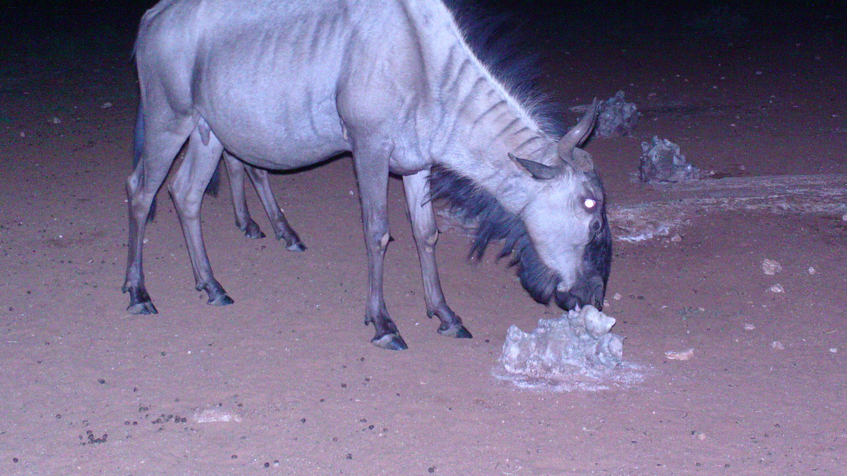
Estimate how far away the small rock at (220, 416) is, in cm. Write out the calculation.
Endpoints: (194, 418), (239, 416)
Real size ≈ 21.3 cm
Size in the image = √((239 - 194)² + (418 - 416)²) = 45 px
Focal length ≈ 930 px
Depth = focal length × real size / size in the image = 930 × 21.3 / 45 = 440.2 cm
